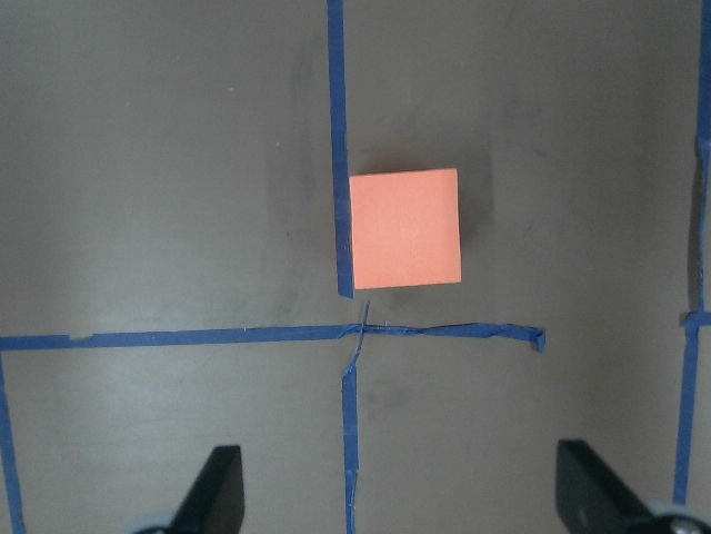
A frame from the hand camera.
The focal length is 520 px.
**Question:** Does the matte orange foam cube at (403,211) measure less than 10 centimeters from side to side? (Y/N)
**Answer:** Y

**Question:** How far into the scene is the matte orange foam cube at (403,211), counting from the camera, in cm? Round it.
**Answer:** 28 centimeters from the camera.

